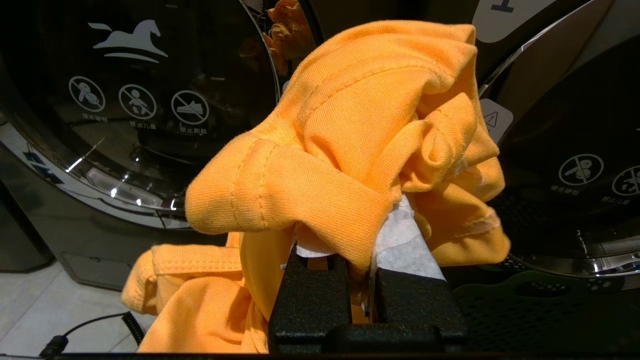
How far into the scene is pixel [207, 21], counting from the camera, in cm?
40.0 cm
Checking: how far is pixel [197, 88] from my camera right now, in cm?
45.7 cm
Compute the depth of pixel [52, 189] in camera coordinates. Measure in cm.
59.1 cm
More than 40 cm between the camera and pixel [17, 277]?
Yep
